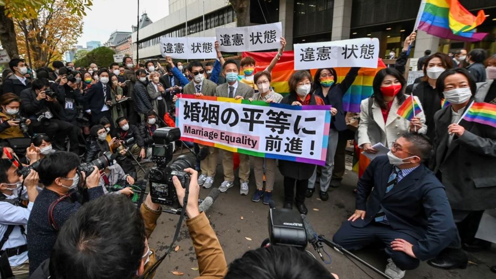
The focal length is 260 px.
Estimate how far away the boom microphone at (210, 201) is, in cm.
326.6
